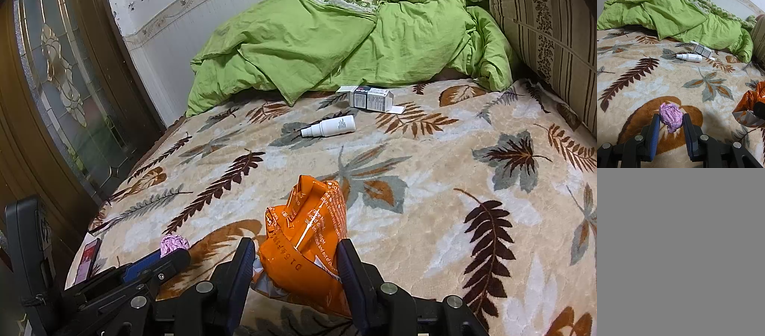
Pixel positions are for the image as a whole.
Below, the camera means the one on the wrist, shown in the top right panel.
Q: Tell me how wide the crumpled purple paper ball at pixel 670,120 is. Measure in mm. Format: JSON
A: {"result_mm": 26}
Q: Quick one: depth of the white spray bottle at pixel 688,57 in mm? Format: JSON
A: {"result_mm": 384}
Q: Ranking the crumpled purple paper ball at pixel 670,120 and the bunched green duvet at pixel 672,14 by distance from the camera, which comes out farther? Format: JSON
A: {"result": "bunched green duvet"}
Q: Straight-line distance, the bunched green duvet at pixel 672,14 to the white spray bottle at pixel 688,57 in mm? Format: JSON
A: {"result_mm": 277}
